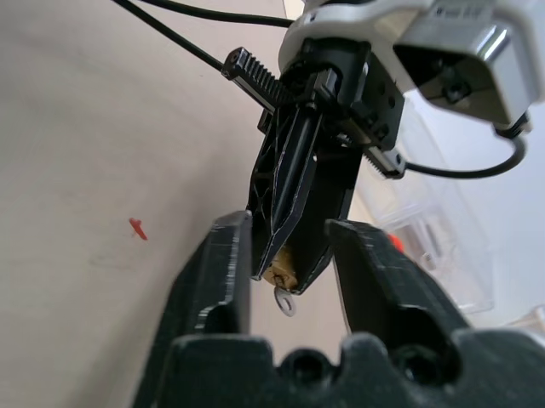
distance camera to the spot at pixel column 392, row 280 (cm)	6.8
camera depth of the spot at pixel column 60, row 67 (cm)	20.2
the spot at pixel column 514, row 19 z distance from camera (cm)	9.6
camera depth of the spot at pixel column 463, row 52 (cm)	9.7
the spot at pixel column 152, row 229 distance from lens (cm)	20.2
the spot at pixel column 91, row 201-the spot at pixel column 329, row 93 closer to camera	spot at pixel column 329, row 93
